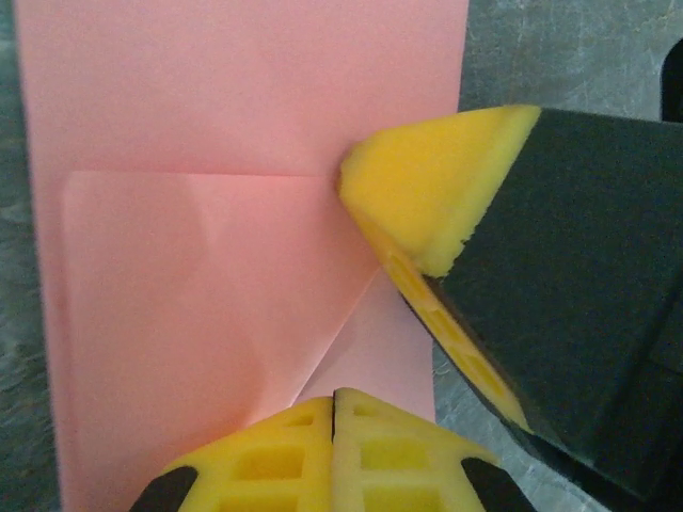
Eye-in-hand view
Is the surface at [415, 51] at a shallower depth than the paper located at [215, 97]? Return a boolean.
false
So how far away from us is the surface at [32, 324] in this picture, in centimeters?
6.6
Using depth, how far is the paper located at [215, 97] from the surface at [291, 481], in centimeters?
6.5
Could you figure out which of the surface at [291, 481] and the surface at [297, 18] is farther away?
surface at [297, 18]
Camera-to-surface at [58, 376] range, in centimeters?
6.9
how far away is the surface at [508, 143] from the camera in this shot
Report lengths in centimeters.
6.9
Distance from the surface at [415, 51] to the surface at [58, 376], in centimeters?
10.2
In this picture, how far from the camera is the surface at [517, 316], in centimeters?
6.3
